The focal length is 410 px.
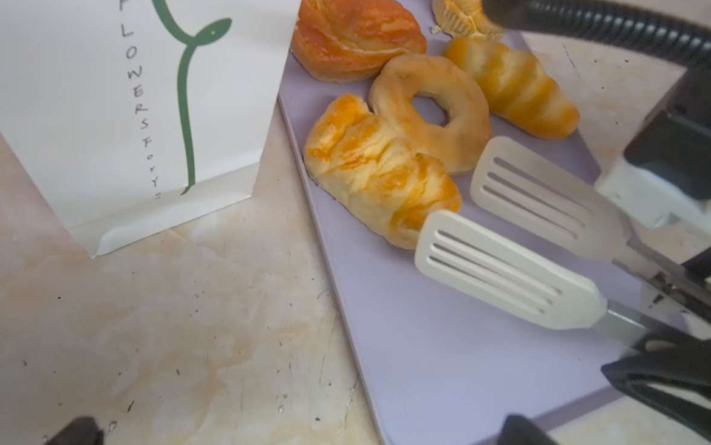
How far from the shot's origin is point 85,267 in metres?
0.224

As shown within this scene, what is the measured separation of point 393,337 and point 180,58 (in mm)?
205

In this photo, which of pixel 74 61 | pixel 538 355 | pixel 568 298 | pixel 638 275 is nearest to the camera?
pixel 74 61

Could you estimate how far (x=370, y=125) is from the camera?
0.272 metres

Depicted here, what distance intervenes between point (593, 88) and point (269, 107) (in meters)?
0.397

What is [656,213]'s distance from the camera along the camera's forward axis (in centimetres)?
17.5

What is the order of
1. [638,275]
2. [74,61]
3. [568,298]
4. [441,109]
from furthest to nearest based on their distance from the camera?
1. [441,109]
2. [638,275]
3. [568,298]
4. [74,61]

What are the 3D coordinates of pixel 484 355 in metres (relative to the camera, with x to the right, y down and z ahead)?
(0.083, 0.083, 0.293)

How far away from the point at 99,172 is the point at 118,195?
24 millimetres

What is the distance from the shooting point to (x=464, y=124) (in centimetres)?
33.5

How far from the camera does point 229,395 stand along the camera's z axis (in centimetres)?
22.9

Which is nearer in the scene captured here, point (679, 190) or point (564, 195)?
point (679, 190)

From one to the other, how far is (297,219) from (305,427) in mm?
122

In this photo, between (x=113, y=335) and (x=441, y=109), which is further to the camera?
(x=441, y=109)

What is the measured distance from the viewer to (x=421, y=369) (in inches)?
10.81

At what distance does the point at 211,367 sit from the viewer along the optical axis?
0.757 feet

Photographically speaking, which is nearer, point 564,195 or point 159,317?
point 159,317

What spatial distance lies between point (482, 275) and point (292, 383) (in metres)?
0.123

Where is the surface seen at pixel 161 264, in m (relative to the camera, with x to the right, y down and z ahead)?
(-0.121, 0.024, 0.241)

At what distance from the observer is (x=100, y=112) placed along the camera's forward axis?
0.135 metres

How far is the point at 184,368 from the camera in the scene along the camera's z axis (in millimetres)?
225

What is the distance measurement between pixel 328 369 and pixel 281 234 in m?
0.087

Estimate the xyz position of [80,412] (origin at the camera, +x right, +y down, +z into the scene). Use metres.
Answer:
(-0.145, 0.093, 0.200)
